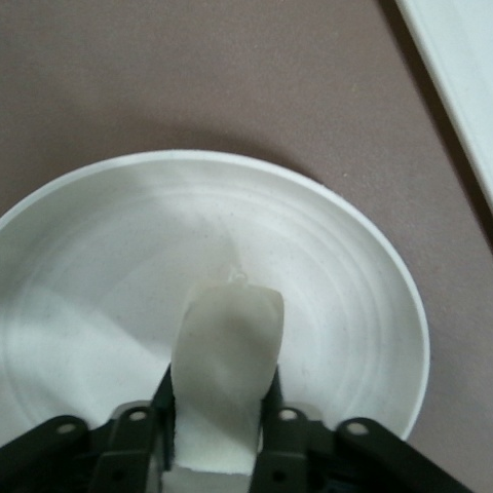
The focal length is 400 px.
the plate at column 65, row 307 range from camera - 7 inches
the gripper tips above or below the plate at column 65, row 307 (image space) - below
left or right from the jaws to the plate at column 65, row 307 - left
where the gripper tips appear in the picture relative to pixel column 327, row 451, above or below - above
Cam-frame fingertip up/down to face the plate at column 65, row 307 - up
